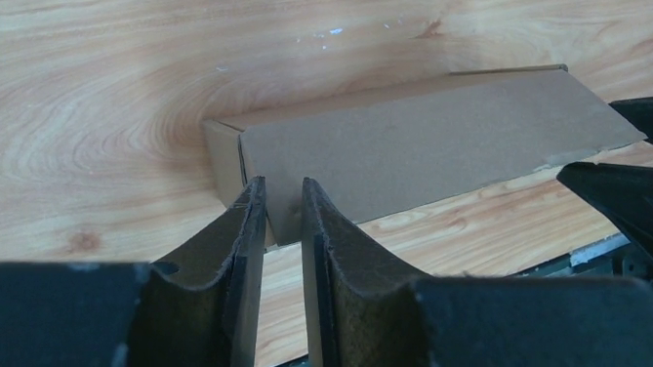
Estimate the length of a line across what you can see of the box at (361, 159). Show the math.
Real size ≈ 20.5 cm
Edge pixels: (218, 187), (615, 112)
Size in pixels = √((615 − 218)² + (187 − 112)²) = 404 px
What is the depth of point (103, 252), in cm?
24.0
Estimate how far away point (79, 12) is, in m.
0.226
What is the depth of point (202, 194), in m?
0.256
